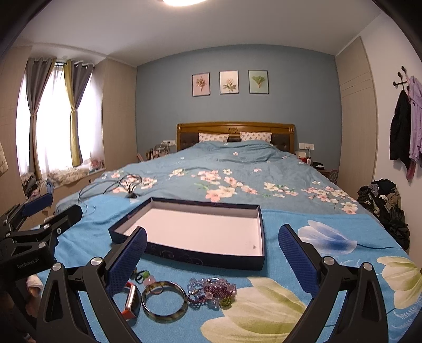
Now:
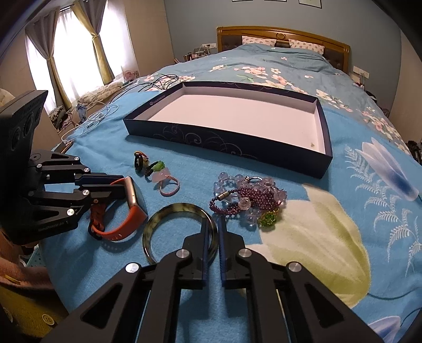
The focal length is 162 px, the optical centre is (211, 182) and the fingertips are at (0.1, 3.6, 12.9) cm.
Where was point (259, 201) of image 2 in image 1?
[218, 293]
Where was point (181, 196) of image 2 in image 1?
[166, 294]
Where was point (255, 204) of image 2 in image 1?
[215, 294]
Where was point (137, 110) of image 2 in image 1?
[118, 223]
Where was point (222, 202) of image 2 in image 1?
[195, 296]
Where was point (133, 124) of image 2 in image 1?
[116, 235]
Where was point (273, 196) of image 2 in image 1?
[226, 288]
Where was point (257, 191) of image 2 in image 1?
[215, 287]
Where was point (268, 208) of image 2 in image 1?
[224, 295]
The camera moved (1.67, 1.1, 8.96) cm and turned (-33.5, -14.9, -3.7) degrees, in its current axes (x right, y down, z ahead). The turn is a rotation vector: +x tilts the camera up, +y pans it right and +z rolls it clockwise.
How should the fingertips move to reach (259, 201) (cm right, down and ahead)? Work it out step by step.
Same point in image 1: (218, 293)
Lens distortion: too large to triangulate
Depth ≈ 12.6 cm
Right of the camera = (x - centre x) · depth / focal length = (259 - 211) · 12.6 / 162 = 3.7 cm
Down from the camera = (y - centre y) · depth / focal length = (201 - 182) · 12.6 / 162 = 1.5 cm
Offset = (right, down, depth) - fingertips = (3.7, 1.5, 12.6) - (0.1, 3.6, 12.9) = (3.6, -2.1, -0.3) cm
Between the fingers? no
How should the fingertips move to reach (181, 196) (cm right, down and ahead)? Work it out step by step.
Same point in image 1: (166, 294)
Lens distortion: too large to triangulate
Depth ≈ 15.3 cm
Right of the camera = (x - centre x) · depth / focal length = (181 - 211) · 15.3 / 162 = -2.8 cm
Down from the camera = (y - centre y) · depth / focal length = (196 - 182) · 15.3 / 162 = 1.3 cm
Offset = (right, down, depth) - fingertips = (-2.8, 1.3, 15.3) - (0.1, 3.6, 12.9) = (-2.9, -2.3, 2.4) cm
Between the fingers? no
